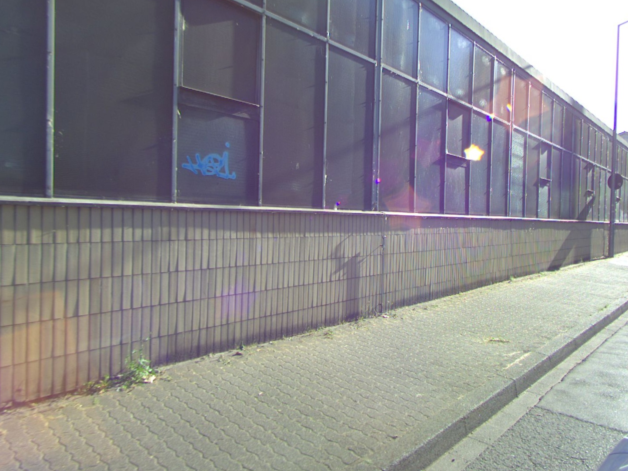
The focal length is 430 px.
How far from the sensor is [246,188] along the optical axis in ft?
14.1

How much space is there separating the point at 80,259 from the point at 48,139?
839 mm

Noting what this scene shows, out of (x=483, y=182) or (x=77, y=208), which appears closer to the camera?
(x=77, y=208)

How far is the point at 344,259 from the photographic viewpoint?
5290 millimetres

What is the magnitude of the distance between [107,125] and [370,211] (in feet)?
10.9

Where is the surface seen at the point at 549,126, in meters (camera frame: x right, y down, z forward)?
(5.97, -2.68, 11.26)

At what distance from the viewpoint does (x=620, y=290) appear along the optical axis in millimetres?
8731

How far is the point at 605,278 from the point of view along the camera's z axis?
10305mm

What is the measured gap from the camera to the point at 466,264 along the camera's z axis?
7751mm

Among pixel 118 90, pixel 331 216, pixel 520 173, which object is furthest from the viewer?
pixel 520 173

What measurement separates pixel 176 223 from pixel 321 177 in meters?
2.04

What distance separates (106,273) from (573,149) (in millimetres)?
13652

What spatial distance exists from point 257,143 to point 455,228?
4298mm

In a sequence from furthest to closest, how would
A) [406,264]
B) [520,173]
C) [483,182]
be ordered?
[520,173]
[483,182]
[406,264]

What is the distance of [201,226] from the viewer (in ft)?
12.4

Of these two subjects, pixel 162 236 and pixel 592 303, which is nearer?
pixel 162 236

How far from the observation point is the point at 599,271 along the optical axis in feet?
37.4

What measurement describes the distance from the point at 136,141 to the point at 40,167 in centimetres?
74

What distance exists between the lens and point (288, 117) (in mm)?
4645

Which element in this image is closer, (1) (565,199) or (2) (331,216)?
(2) (331,216)

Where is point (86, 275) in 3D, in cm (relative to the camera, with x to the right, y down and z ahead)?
(-166, 28, 307)

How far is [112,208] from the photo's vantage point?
3.19m

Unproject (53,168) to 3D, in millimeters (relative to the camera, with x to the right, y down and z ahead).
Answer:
(-1859, -459, 2975)
